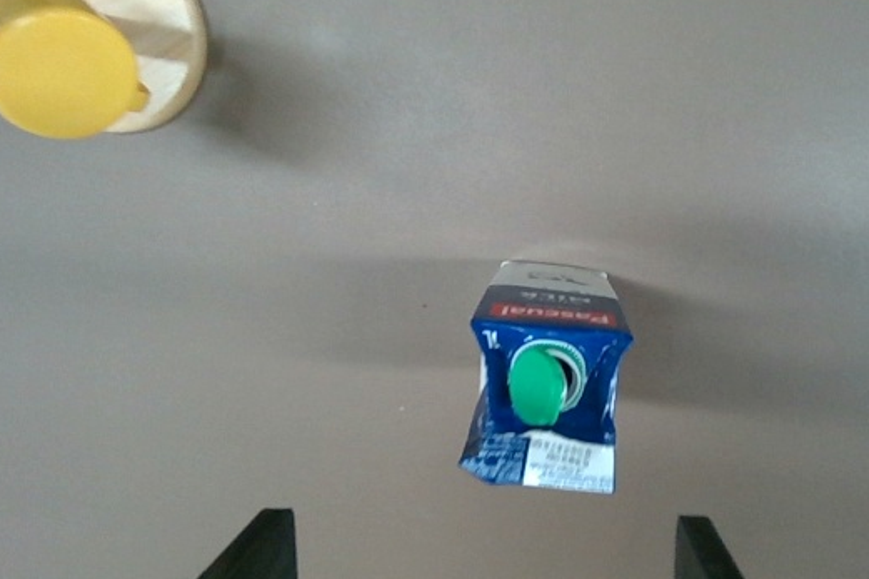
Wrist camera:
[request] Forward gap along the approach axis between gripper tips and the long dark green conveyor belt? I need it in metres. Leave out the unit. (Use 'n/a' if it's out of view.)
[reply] n/a
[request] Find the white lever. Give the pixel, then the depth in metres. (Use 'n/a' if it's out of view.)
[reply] n/a
